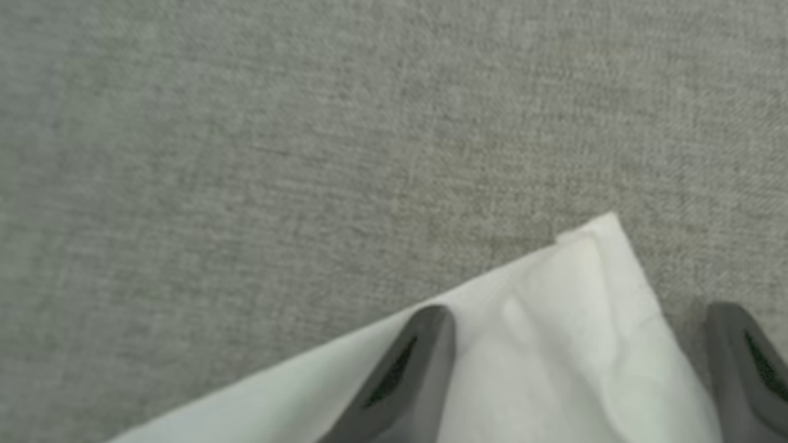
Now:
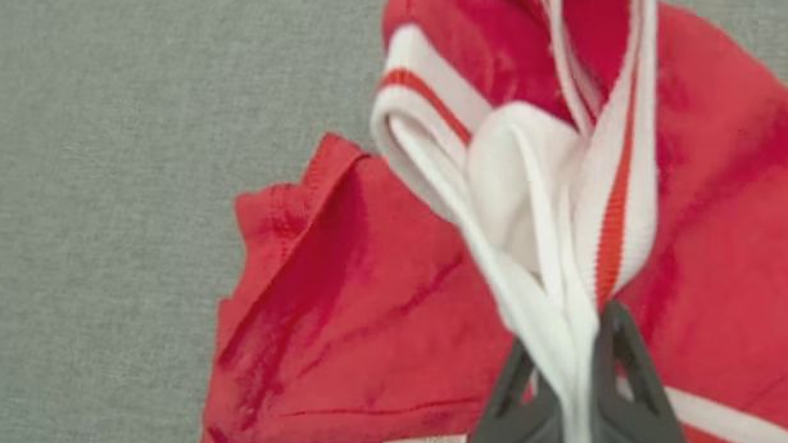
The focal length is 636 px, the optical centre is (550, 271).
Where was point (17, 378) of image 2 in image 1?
out of view
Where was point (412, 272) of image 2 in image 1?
out of view
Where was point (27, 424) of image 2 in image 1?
out of view
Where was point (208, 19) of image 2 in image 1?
out of view
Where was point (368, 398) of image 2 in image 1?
out of view
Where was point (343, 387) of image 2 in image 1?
out of view
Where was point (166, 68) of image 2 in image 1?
out of view
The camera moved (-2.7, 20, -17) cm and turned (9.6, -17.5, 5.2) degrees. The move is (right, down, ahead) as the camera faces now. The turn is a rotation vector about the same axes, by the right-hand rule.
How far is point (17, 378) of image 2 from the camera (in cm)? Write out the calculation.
Same point in image 1: out of view, so can't triangulate
Depth by eye ≈ 23.3 cm
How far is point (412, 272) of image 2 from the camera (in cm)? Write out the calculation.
Same point in image 1: out of view, so can't triangulate
Depth by eye ≈ 18.7 cm
